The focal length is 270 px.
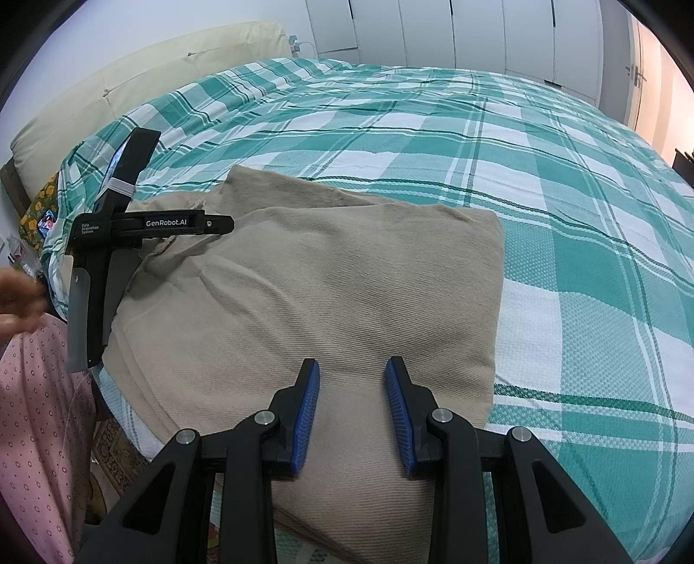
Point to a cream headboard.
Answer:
[129,73]

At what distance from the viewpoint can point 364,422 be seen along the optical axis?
0.330ft

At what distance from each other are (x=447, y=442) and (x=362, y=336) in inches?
2.78

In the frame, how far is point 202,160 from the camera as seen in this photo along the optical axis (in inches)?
17.34

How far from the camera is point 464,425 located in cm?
7.0

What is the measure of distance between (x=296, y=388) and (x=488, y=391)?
82mm

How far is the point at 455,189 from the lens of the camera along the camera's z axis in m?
0.22

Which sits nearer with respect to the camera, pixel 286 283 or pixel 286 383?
pixel 286 383

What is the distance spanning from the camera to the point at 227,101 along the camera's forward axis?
64.7 centimetres

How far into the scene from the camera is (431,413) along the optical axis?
7.8cm

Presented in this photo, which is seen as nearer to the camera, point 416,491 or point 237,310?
point 416,491

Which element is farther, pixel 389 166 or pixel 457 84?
pixel 457 84

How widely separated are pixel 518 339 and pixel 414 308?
0.216ft

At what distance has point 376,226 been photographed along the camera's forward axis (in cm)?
16.8

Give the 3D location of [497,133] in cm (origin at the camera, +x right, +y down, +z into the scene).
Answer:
(23.0, -25.9, 31.3)

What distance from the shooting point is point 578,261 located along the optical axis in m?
0.15

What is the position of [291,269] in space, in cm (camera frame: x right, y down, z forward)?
(-3.7, -1.8, 16.3)

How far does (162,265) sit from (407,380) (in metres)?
0.24
